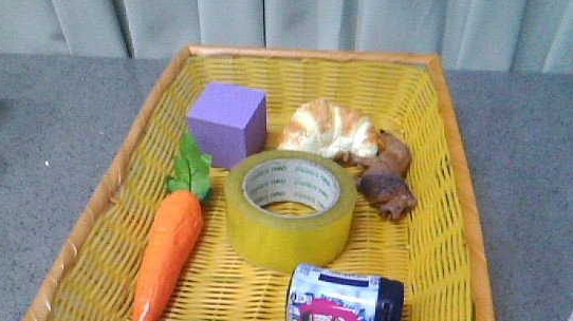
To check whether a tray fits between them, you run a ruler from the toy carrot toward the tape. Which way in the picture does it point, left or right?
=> Right
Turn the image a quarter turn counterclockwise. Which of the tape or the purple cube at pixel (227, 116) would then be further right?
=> The tape
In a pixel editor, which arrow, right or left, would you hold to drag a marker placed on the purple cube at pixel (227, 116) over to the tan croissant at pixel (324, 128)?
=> Right
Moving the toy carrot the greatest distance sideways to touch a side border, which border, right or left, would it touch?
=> Right
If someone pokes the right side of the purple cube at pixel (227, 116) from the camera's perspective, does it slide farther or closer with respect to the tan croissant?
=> Farther
